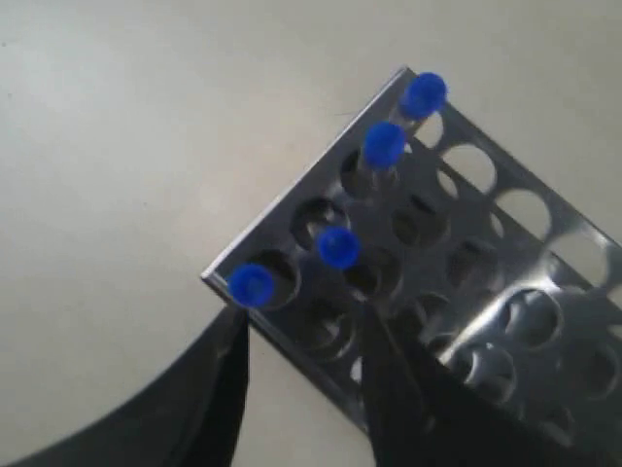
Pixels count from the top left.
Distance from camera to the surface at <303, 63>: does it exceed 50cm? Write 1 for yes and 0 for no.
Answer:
0
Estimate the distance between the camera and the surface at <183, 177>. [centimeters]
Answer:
24.9cm.
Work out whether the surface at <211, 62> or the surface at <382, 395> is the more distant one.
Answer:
The surface at <211, 62>.
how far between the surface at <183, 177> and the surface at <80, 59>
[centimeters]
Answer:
8.6cm.
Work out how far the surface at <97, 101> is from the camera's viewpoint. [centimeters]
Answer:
25.5cm.
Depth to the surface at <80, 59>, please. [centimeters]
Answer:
25.9cm.
